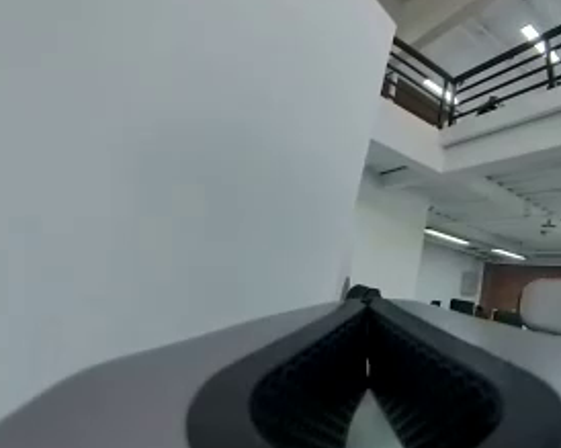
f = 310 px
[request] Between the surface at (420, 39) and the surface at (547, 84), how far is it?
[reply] I'd say 2.45m.
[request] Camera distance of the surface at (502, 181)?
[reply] 2.93m, roughly.
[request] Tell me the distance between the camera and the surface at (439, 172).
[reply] It's roughly 2.72m from the lens.
